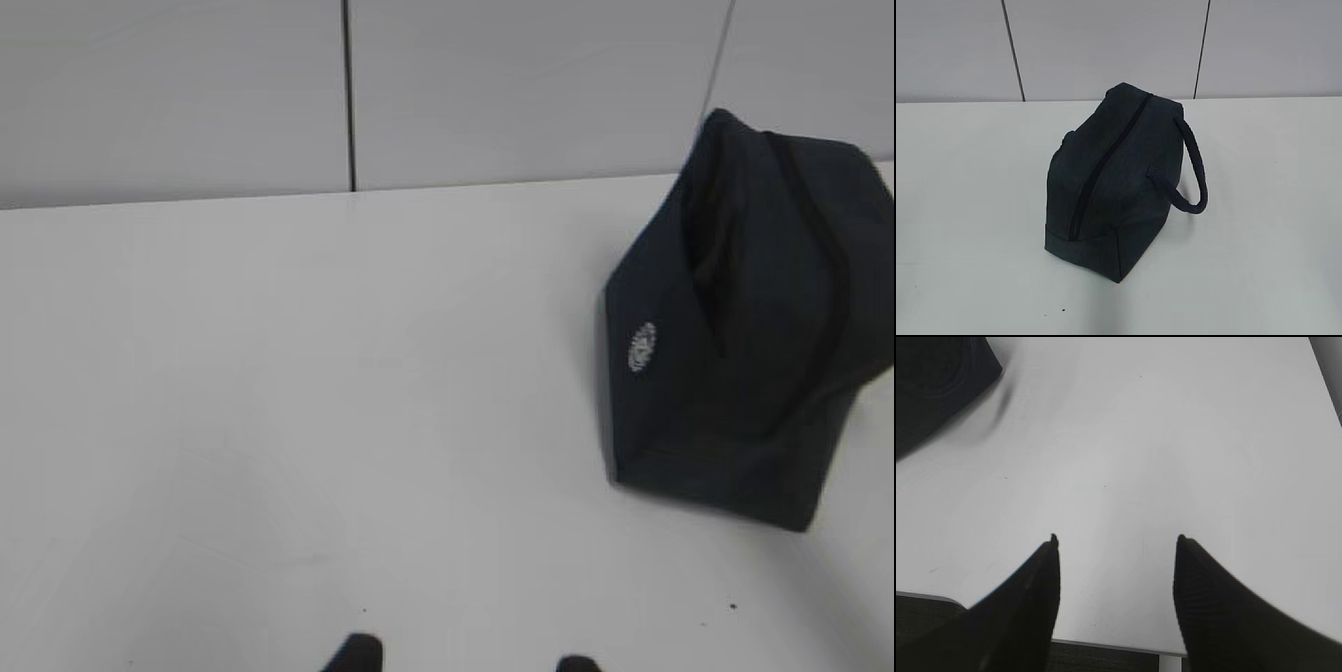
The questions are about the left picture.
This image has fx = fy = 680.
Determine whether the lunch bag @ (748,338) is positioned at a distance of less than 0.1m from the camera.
no
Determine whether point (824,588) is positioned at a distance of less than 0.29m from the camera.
no
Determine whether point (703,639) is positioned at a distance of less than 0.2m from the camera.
no
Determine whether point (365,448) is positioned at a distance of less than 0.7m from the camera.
yes
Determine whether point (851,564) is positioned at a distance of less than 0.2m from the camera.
no
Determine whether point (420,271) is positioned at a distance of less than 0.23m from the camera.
no
